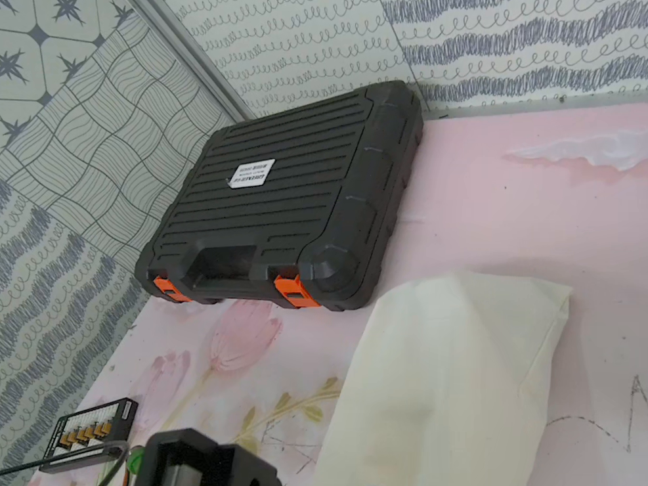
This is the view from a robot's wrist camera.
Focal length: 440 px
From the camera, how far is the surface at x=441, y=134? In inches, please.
I'd estimate 22.2 in.

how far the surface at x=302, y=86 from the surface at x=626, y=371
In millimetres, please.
My estimate is 600 mm.

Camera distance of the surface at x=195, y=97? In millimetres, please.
Looks like 831 mm.

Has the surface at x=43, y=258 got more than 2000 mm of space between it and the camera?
no

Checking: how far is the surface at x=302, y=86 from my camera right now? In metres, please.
Depth: 0.738 m.

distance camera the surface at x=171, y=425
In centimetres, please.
Roughly 53.6 cm.

